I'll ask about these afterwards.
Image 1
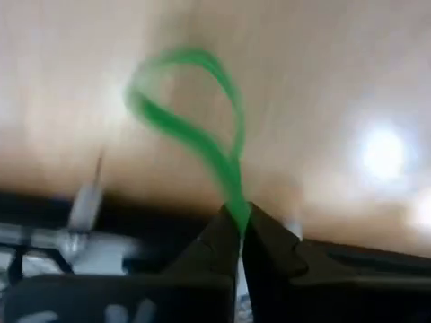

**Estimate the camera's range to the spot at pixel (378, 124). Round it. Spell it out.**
Eight centimetres

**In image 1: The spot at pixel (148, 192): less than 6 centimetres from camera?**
No

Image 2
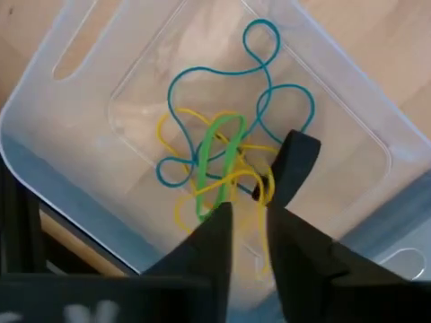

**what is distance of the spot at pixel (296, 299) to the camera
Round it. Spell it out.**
Seven centimetres

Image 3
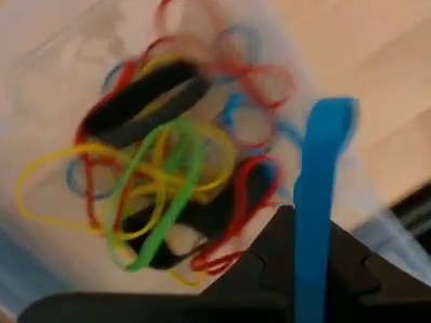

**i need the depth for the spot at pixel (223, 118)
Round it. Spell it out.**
Nineteen centimetres

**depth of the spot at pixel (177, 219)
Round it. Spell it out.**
Seventeen centimetres

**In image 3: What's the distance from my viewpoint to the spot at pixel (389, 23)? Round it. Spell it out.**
Seventeen centimetres

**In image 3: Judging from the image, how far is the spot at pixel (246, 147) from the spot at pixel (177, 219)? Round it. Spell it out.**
Five centimetres

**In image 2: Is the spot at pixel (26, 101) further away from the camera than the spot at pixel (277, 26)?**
Yes

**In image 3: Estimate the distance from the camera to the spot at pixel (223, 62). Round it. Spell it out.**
Eighteen centimetres

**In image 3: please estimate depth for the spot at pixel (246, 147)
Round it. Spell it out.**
Nineteen centimetres

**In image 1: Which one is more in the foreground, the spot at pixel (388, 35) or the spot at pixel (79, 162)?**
The spot at pixel (388, 35)

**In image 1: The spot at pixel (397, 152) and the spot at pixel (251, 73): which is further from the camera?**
The spot at pixel (397, 152)

